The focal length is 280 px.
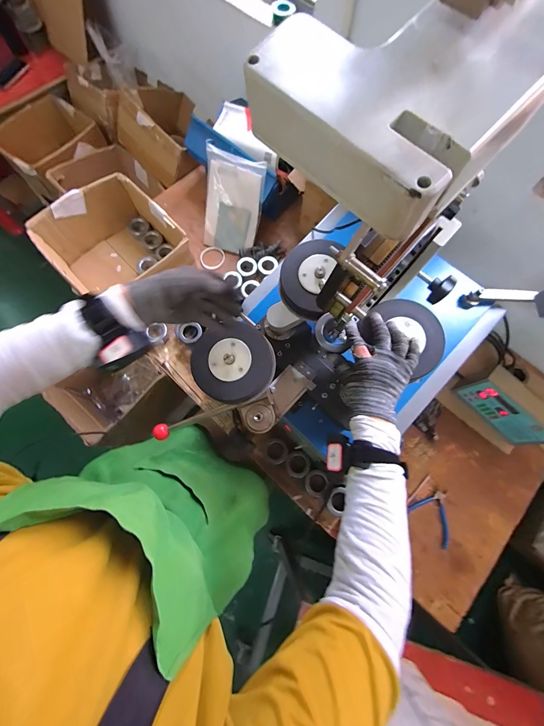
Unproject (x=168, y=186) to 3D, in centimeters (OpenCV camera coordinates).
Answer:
(-39.9, -67.7, 107.4)

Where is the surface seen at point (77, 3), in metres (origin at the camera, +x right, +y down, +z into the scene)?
(-0.772, -1.422, 1.104)

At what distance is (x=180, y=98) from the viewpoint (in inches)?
45.10

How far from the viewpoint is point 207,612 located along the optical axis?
29.7 centimetres

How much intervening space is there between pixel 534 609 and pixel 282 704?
5.344ft

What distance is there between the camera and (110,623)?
0.677 feet

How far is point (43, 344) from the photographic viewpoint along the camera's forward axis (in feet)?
1.094

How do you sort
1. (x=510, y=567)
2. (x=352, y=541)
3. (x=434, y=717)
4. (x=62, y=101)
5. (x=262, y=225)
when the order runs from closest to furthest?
(x=352, y=541) < (x=434, y=717) < (x=262, y=225) < (x=62, y=101) < (x=510, y=567)

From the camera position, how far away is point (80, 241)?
90.0 cm

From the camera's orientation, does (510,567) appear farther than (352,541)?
Yes

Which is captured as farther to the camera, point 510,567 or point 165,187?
point 510,567

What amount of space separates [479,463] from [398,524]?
693mm

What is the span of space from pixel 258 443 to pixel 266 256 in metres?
0.612

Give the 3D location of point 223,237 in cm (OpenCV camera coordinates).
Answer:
(-16.8, -43.2, 97.0)

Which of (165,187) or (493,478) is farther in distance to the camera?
(165,187)

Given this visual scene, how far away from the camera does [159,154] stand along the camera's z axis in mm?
1025

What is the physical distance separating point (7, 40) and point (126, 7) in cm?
51.3

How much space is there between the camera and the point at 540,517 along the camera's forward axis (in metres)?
1.235

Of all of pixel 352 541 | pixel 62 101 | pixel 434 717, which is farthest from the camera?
pixel 62 101

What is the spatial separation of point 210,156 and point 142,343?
783 mm

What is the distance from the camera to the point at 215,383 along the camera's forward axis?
459 millimetres

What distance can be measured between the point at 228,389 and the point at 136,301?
18.7cm

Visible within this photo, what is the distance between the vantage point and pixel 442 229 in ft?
1.643
